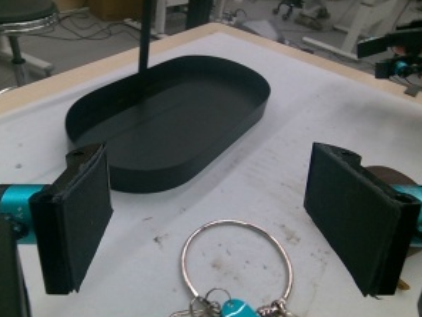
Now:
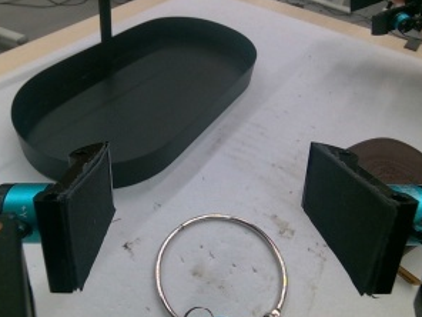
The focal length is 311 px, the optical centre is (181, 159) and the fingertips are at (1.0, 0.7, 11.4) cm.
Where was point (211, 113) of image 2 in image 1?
[230, 137]
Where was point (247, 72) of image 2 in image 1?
[261, 105]
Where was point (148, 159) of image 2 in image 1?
[174, 170]
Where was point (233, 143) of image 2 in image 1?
[248, 164]
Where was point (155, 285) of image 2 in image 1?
[181, 271]
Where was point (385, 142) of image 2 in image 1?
[384, 170]
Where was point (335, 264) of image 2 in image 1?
[335, 268]
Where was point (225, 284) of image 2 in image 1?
[240, 276]
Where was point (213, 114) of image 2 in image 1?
[231, 139]
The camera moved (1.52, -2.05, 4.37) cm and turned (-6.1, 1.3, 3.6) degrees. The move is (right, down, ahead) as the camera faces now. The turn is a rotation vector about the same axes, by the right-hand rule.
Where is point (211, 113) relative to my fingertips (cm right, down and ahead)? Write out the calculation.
Match in image 1: (230, 137)
Lens distortion: small, but the parallax is too slight for a reliable depth
Estimated depth ≈ 29.6 cm
Right of the camera = (x - centre x) * depth / focal length = (211 - 181) * 29.6 / 311 = 2.9 cm
Down from the camera = (y - centre y) * depth / focal length = (113 - 159) * 29.6 / 311 = -4.4 cm
From the fingertips = (right, down, depth) - fingertips = (2.9, -4.4, 29.6) - (1.0, 0.7, 11.4) = (1.9, -5.1, 18.2) cm
Would closing now pinch that exact spot? no
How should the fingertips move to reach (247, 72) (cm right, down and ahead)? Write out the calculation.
Match in image 1: (261, 105)
Lens distortion: small
With the camera's turn undone = (261, 105) rotated by (6.1, -1.3, -3.6) degrees = (251, 66)
Shift in y = 66 - 72 = -6 px, too small to triangulate
Estimated depth ≈ 33.1 cm
Right of the camera ≈ 7.1 cm
Down from the camera ≈ -9.4 cm
From the fingertips = (right, down, depth) - fingertips = (7.1, -9.4, 33.1) - (1.0, 0.7, 11.4) = (6.1, -10.1, 21.7) cm
Would closing now pinch that exact spot? no
